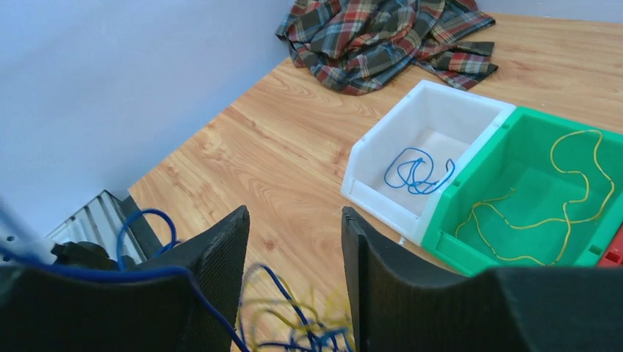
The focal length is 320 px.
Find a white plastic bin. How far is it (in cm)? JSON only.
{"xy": [444, 120], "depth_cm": 42.7}
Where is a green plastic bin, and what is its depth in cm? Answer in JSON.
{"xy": [509, 165], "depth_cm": 38.0}
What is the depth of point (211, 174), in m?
0.56
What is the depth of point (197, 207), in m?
0.52
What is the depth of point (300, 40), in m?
0.68
